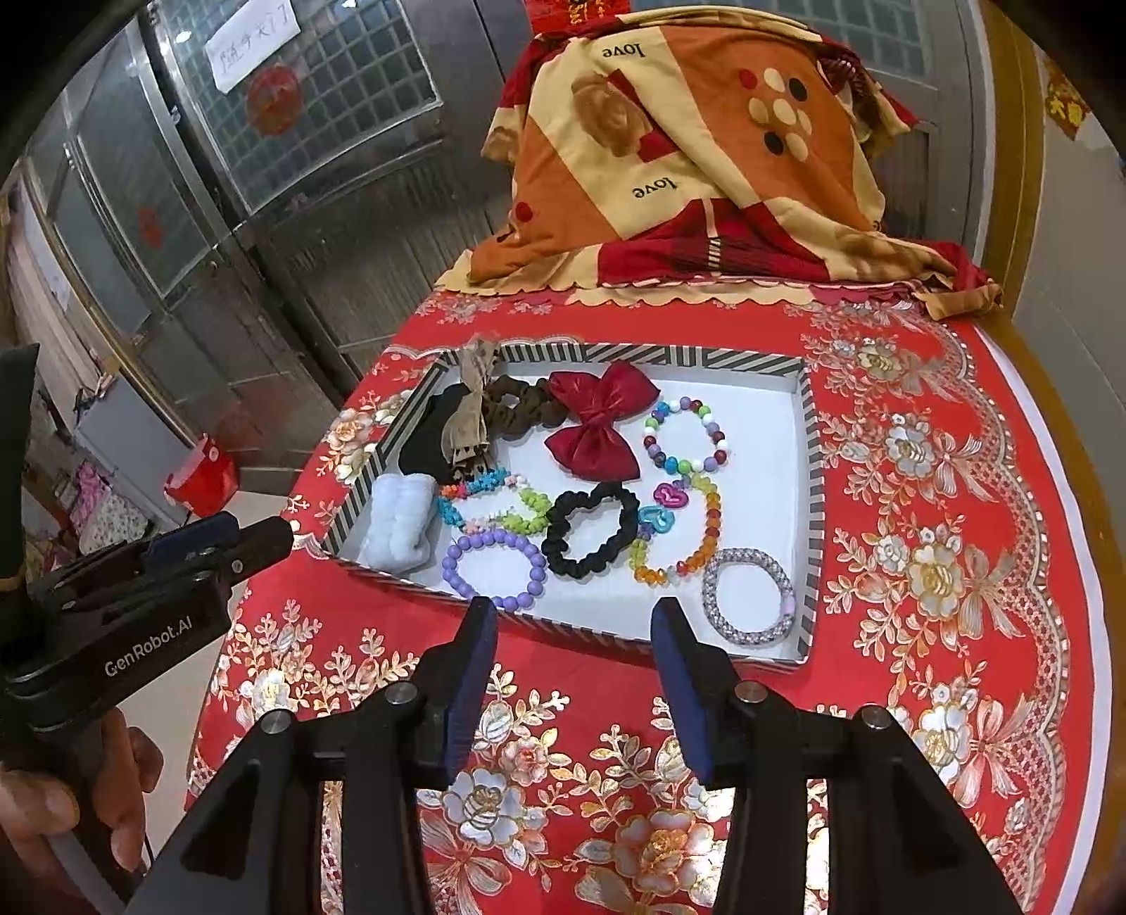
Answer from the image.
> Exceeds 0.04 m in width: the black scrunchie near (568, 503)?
Yes.
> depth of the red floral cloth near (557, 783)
~0.202 m.
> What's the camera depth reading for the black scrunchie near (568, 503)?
~0.281 m.
